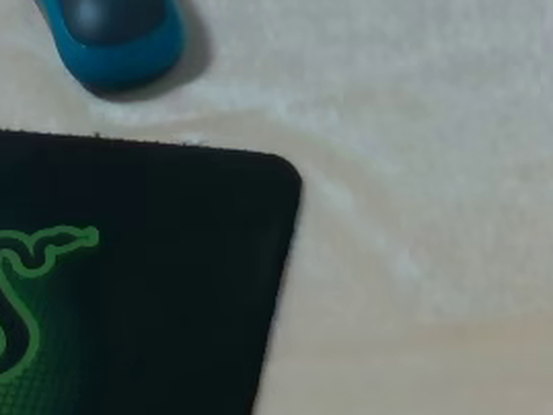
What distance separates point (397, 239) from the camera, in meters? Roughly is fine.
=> About 0.47 m from the camera.
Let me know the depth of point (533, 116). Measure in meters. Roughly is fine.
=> Close to 0.50 m.
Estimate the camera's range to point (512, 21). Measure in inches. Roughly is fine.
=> Point (512, 21) sits about 21 in away.
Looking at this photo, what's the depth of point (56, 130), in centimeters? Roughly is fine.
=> About 51 cm.
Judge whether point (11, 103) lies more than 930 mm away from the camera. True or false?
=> False
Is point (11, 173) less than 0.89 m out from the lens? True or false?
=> True
